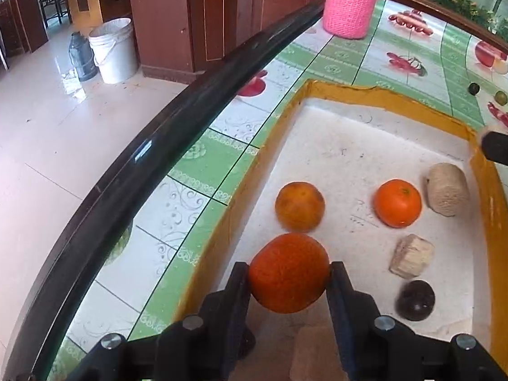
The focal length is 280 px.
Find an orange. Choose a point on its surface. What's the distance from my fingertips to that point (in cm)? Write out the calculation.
Where the fingertips would meet: at (286, 270), depth ≈ 13.1 cm
Orange: at (290, 270), depth ≈ 10.4 cm
Forward = object depth − fingertip depth = 10.4 − 13.1 = -2.7 cm
Right of the fingertips ≈ 0.1 cm
Down from the fingertips ≈ -0.7 cm
Total distance = √(forward² + right² + down²) = √((-2.7)² + 0.1² + (-0.7)²) = 2.8 cm
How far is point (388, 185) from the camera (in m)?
0.188
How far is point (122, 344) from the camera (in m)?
0.065
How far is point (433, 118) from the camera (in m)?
0.227
